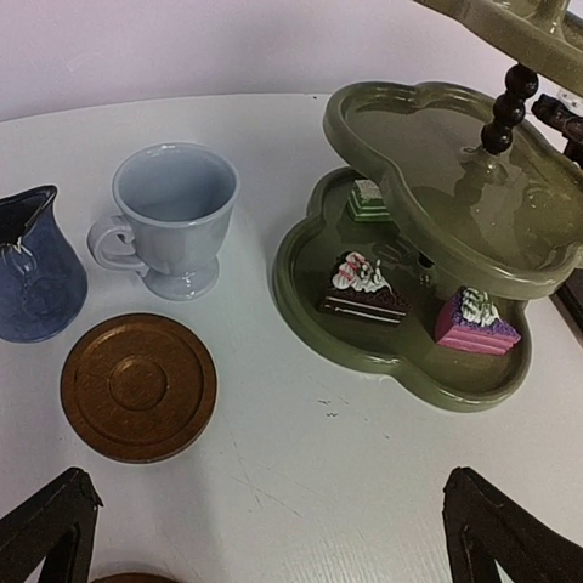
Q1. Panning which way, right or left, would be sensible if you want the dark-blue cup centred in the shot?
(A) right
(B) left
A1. (B)

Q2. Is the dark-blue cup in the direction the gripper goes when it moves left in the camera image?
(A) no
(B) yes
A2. (B)

